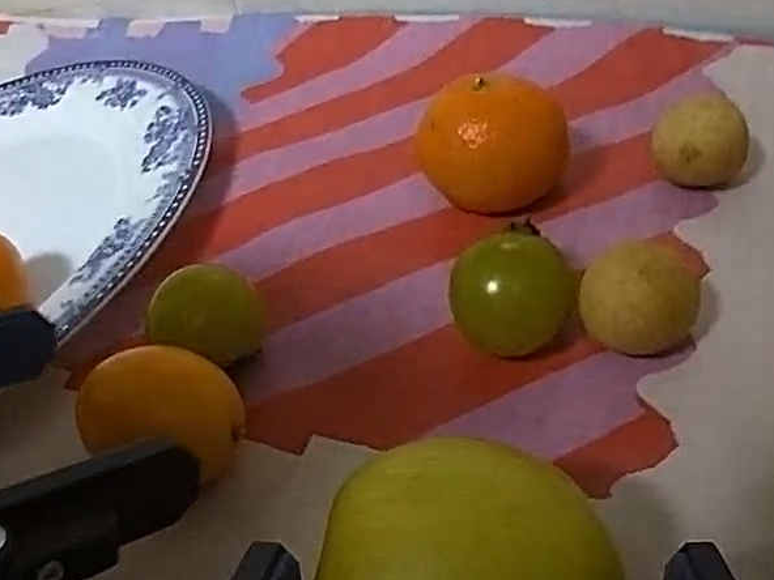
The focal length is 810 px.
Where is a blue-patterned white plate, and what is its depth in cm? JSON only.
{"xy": [80, 160], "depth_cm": 27.3}
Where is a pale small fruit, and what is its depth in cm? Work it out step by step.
Pixel: (639, 301)
Edges: (578, 298), (700, 298)
Apparent span = 700 - 578 = 122 px
Real span ≈ 2.7 cm
Depth = focal length × real span / apparent span = 810 × 2.7 / 122 = 17.9 cm
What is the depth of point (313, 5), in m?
0.314
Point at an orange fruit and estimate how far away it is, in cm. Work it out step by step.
Pixel: (494, 136)
Edges: (415, 144), (568, 144)
Apparent span = 568 - 415 = 153 px
Real span ≈ 4.2 cm
Depth = focal length × real span / apparent span = 810 × 4.2 / 153 = 22.2 cm
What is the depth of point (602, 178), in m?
0.232
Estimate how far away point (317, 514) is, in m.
0.166
